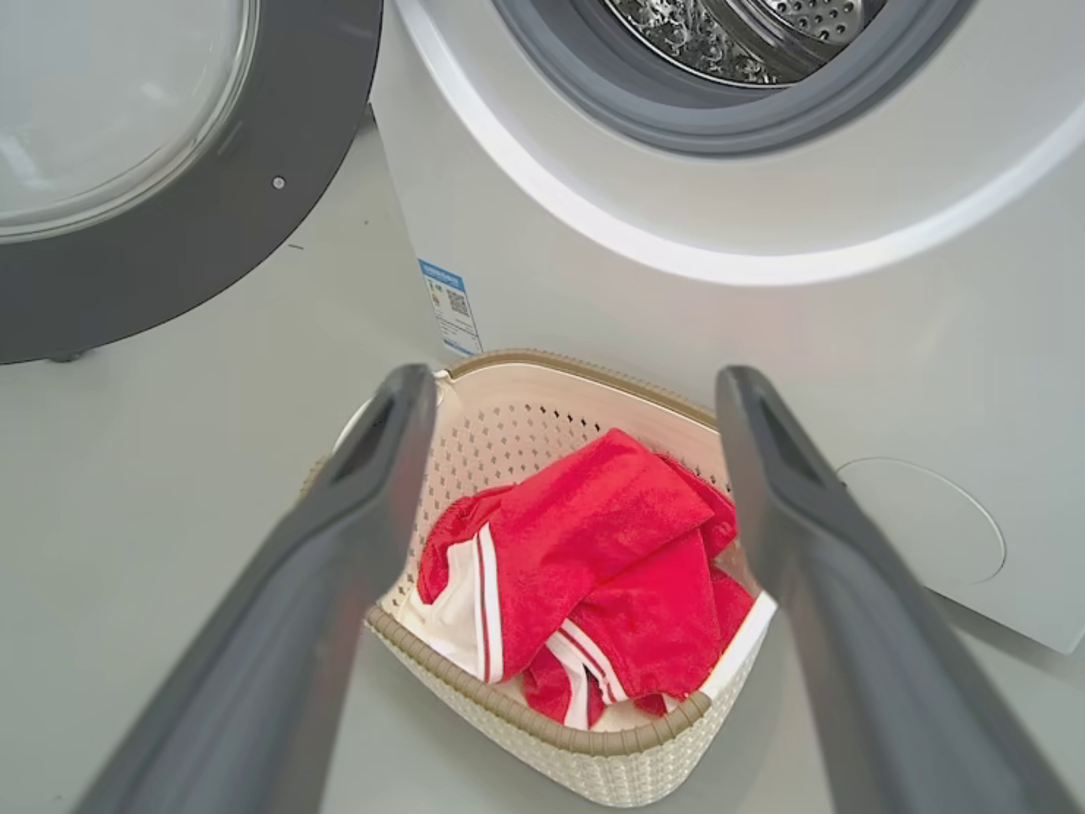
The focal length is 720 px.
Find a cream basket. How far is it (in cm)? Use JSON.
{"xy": [623, 753], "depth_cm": 34.3}
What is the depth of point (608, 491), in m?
0.47
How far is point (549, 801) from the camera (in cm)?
43.9
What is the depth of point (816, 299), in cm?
41.1
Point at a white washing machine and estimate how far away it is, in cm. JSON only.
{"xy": [1075, 280], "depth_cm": 31.6}
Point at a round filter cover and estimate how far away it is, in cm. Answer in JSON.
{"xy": [927, 521], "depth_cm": 45.0}
